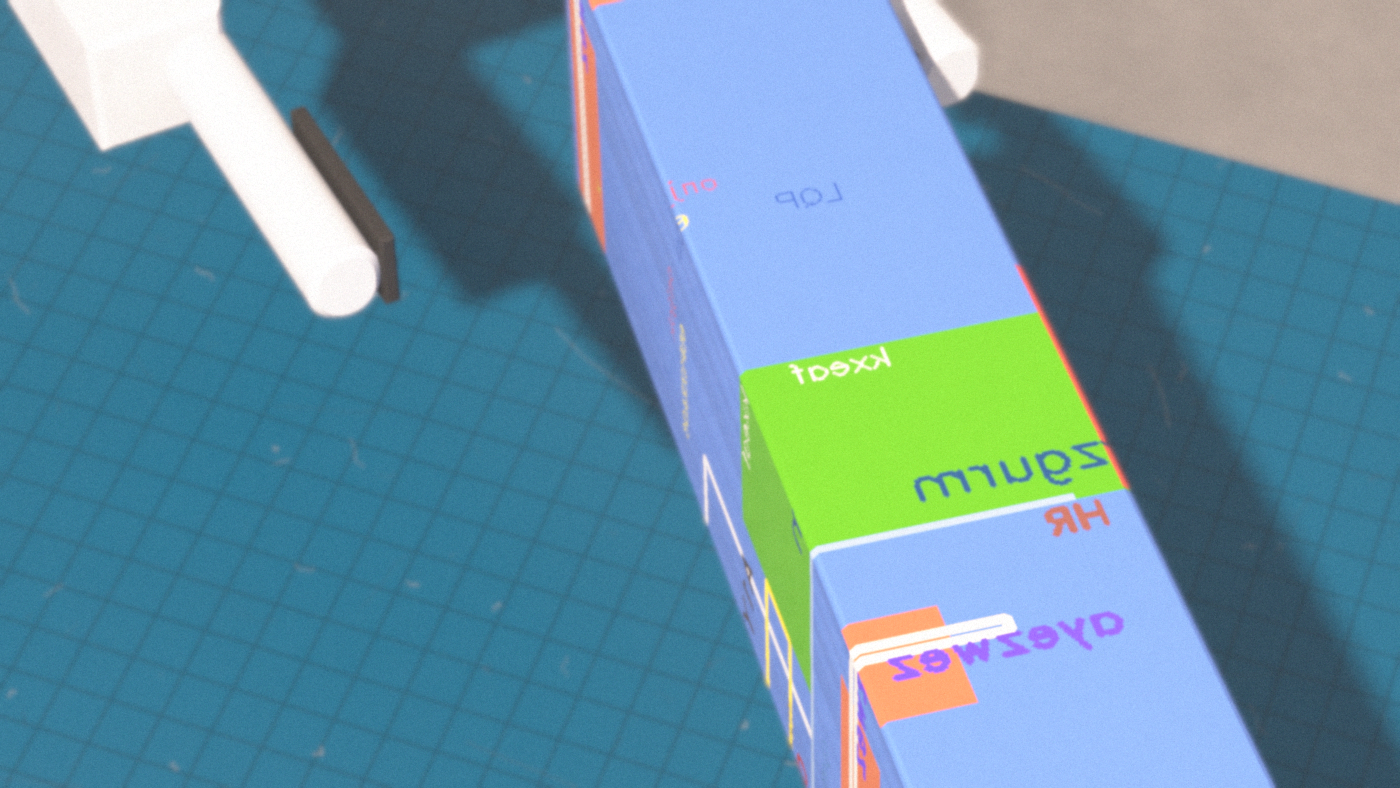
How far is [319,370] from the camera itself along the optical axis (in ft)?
2.645

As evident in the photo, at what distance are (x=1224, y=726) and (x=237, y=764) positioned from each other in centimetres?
33.0

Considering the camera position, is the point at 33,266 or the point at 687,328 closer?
the point at 687,328

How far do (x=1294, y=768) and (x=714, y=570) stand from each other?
0.385 ft

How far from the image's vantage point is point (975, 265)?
512 mm

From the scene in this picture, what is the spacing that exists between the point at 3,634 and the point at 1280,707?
0.243 metres

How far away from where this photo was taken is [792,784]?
0.748 m

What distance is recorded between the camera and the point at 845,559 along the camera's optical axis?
1.557 ft

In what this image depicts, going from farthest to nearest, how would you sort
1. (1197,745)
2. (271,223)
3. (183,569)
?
(183,569), (271,223), (1197,745)

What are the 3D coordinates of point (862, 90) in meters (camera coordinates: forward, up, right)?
(0.538, 0.041, 0.022)

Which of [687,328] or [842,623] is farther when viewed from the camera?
[687,328]

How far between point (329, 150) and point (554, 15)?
1.027 ft

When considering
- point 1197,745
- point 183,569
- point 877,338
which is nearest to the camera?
point 1197,745

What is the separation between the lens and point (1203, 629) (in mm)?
771

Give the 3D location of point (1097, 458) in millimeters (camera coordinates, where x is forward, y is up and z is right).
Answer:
(486, -8, 48)

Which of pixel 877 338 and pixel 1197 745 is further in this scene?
pixel 877 338

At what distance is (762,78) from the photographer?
0.540 metres

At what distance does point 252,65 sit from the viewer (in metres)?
0.857

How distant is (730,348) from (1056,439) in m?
0.043

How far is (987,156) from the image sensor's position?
0.844m

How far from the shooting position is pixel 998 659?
18.21 inches

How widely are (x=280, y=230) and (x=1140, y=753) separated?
0.521 ft

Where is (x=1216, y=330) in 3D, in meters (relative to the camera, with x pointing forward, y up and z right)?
(0.816, 0.013, 0.105)
